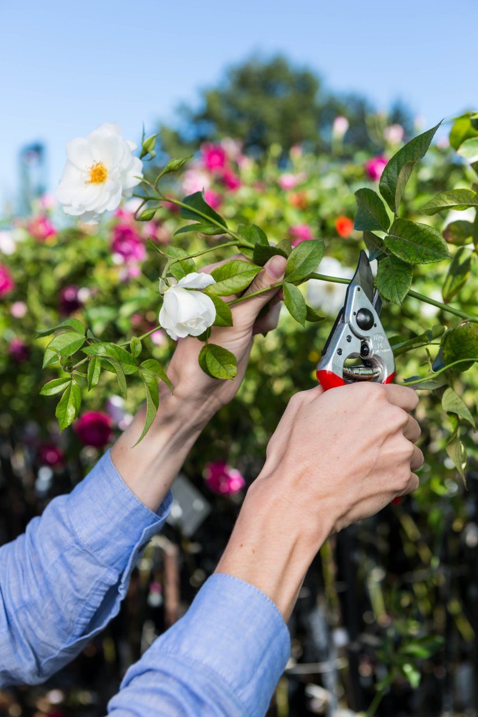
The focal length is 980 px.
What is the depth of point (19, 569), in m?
0.830
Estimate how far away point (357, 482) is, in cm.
61.8
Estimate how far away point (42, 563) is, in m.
0.820
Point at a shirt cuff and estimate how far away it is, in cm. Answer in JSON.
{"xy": [112, 516], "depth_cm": 81.4}
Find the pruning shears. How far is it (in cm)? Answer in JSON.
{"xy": [357, 336], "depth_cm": 66.4}
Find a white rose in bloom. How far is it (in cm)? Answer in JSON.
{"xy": [98, 172], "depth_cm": 69.7}
